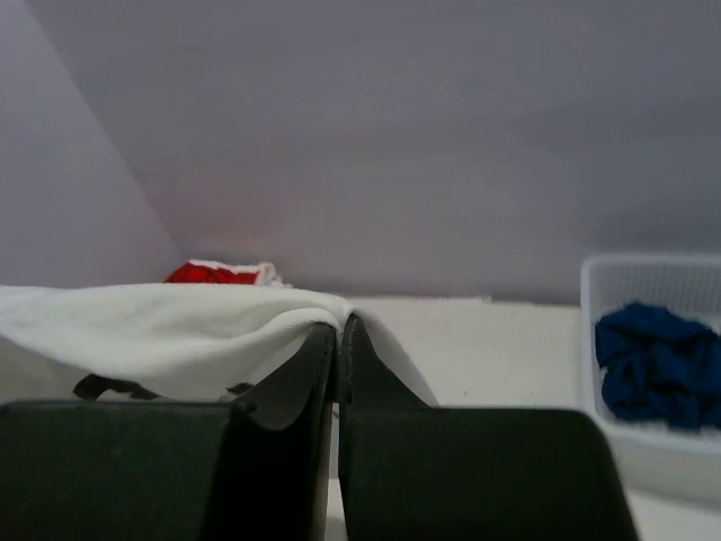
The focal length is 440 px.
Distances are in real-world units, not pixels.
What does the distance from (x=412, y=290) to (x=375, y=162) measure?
0.309 metres

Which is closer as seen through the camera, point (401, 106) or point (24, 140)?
point (401, 106)

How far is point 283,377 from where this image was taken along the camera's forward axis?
0.299 ft

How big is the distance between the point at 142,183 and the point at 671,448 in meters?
1.095

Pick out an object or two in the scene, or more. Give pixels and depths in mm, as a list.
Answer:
- wrists [220, 274]: 1026 mm

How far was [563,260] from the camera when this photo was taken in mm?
788

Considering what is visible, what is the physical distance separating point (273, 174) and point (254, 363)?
2.453 ft

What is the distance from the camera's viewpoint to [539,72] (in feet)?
1.952

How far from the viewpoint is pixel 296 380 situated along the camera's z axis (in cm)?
8.9

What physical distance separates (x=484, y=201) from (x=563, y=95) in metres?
0.207

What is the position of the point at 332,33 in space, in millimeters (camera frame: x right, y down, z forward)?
(-42, -362, 651)

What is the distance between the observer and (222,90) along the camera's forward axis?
0.779 m

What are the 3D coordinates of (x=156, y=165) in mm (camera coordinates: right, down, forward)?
(-451, -247, 965)

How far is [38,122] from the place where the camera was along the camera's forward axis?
0.817 metres

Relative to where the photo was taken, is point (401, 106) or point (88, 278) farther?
point (88, 278)

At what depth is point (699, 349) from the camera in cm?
60.4

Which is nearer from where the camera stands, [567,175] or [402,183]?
[567,175]

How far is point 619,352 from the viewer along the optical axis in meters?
0.643
